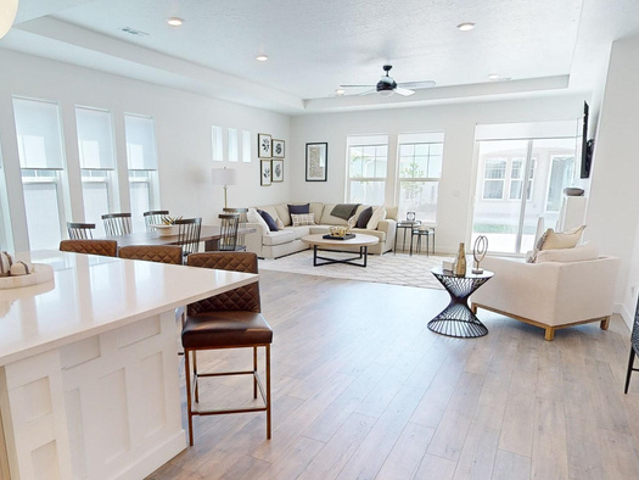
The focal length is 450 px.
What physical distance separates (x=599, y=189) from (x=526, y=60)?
223 cm

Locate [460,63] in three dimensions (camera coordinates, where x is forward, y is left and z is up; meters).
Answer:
(6.23, -1.77, 2.24)

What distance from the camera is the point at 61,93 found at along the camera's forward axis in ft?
16.6

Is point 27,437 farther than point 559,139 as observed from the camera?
No

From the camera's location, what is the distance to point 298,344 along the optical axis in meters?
3.69

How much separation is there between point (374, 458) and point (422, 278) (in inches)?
173

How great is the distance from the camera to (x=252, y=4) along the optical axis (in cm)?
404

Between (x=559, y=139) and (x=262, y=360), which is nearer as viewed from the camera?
(x=262, y=360)

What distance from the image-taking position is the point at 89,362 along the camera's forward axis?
5.19ft

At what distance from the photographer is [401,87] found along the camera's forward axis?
7229mm

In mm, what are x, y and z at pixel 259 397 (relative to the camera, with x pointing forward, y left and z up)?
(2682, 387, -987)

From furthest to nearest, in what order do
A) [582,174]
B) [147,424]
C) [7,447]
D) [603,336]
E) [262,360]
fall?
[582,174], [603,336], [262,360], [147,424], [7,447]

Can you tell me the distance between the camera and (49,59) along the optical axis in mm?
4874

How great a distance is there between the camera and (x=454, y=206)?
8494 mm

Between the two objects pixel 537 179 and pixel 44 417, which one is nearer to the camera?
pixel 44 417

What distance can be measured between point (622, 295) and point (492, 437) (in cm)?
315

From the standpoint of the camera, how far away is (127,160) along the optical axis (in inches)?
234

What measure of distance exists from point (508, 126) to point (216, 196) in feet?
16.7

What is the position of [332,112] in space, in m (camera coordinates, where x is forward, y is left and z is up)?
(9.16, -0.18, 2.46)

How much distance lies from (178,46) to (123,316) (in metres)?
4.75

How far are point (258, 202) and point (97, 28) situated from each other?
464cm

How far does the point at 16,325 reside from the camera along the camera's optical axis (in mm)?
1261

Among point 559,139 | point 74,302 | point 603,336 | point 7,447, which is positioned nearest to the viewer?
point 7,447
